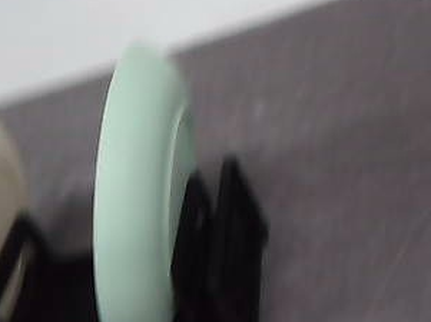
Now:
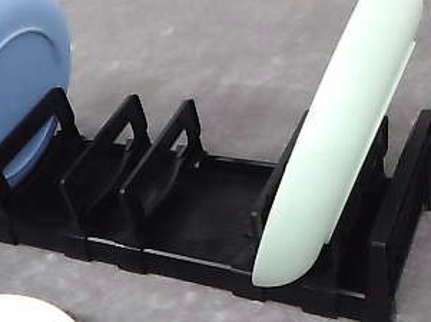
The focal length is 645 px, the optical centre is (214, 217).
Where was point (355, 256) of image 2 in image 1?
[211, 301]
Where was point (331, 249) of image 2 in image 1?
[180, 302]
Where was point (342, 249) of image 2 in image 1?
[194, 298]
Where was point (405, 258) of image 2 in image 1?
[258, 289]
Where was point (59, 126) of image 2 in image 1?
out of view
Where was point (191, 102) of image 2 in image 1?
[25, 213]
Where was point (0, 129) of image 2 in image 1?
out of view
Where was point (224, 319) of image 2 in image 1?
out of view
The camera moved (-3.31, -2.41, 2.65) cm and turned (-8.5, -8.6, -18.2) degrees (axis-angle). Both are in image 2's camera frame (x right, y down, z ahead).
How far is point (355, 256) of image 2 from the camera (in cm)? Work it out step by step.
Match in image 1: (211, 301)
Lens distortion: small
With the camera's turn undone = (211, 301) rotated by (8.5, 8.6, 18.2) degrees = (296, 217)
Parallax in x = 296 − 355 = -59 px
Pixels from centre = 296 − 214 = 82 px
Depth = (focal length × move right − pixels from centre × move ahead) ÷ parallax = (645 × (-3.31) − 82 × 2.65) ÷ (-59) = (-2134.95 − 217.3) ÷ (-59) = -2352.25 ÷ (-59) = 39.9 cm
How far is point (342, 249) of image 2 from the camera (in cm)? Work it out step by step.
Match in image 1: (194, 298)
Lens distortion: small
With the camera's turn undone = (194, 298) rotated by (8.5, 8.6, 18.2) degrees = (280, 208)
Parallax in x = 280 − 342 = -62 px
Pixels from centre = 280 − 214 = 66 px
Depth = (focal length × move right − pixels from centre × move ahead) ÷ parallax = (645 × (-3.31) − 66 × 2.65) ÷ (-62) = (-2134.95 − 174.9) ÷ (-62) = -2309.85 ÷ (-62) = 37.3 cm
